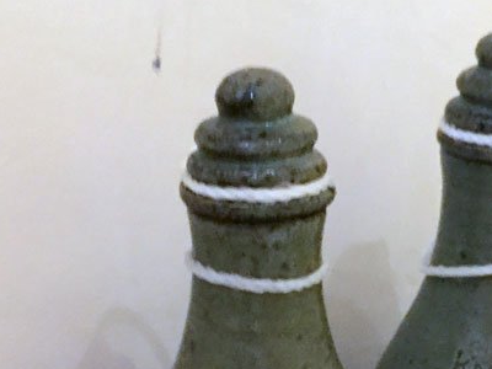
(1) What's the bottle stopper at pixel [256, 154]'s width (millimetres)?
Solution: 45 mm.
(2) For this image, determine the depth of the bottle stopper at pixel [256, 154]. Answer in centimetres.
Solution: 48.3 cm.
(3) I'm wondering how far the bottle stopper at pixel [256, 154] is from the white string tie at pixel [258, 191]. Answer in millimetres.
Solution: 11 mm.
